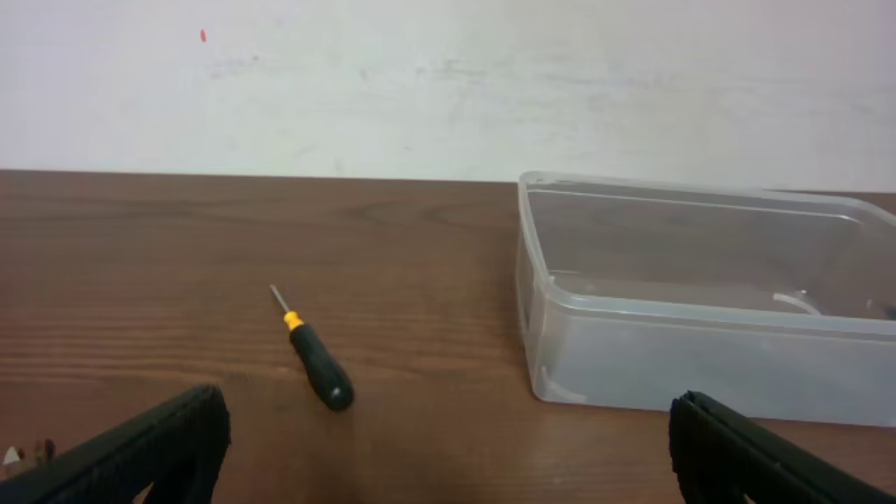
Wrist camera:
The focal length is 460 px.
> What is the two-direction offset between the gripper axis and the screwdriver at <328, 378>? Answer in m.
Left 0.079 m / down 0.129 m.
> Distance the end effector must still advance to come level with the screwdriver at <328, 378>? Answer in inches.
6.2 in.
